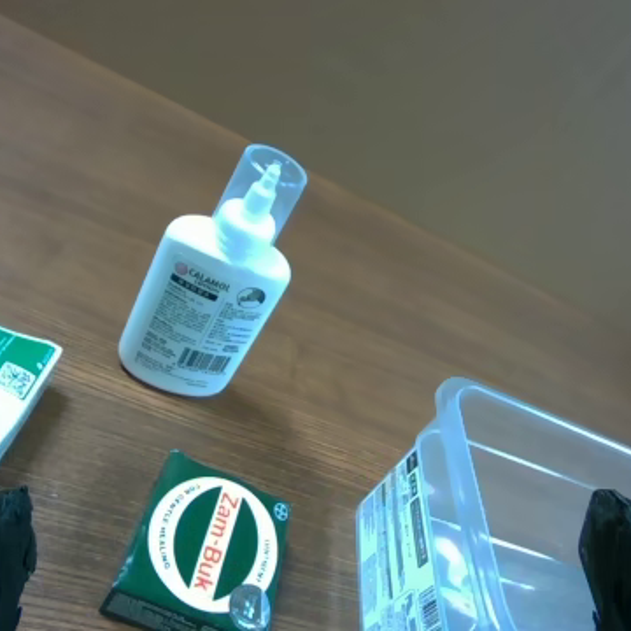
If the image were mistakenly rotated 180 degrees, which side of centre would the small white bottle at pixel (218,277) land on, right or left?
right

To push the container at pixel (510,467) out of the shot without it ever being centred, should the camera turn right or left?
left

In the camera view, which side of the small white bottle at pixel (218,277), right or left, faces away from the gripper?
left

